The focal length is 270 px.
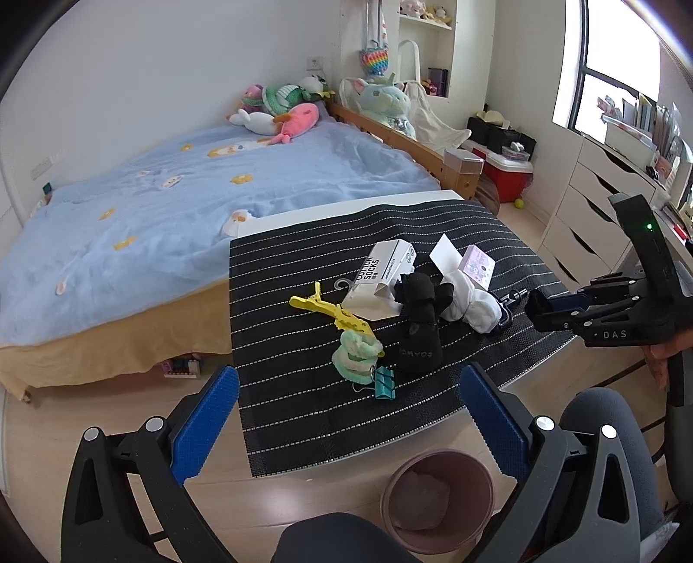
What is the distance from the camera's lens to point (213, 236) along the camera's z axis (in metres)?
0.461

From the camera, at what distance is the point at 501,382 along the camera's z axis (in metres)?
0.203

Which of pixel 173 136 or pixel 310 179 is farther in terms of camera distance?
pixel 173 136

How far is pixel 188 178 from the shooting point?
27.80 inches

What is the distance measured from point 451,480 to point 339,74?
1.611m

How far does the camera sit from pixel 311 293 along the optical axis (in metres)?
0.278

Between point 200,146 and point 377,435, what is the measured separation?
131.1 cm

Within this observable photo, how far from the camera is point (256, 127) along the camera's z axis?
97.4cm

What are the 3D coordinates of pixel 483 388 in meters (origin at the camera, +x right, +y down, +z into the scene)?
(0.051, 0.036, 0.088)

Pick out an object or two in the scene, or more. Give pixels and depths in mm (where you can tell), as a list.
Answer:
- crumpled black sock (418, 321): 211 mm
- yellow plastic clip (329, 310): 249 mm
- white cardboard sock box (381, 277): 219 mm
- green fluffy band (357, 355)
- teal binder clip (384, 383): 204 mm
- pink bin (438, 498): 459 mm

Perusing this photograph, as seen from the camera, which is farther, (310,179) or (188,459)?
(310,179)

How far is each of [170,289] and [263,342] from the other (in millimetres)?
315

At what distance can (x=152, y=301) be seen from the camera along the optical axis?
1.351ft

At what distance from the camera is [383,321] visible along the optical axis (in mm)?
256

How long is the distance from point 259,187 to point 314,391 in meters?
0.550

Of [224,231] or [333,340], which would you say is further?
[224,231]

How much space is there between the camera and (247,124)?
0.977m

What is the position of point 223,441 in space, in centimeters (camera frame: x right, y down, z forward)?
(-33.8, 39.7, 57.8)
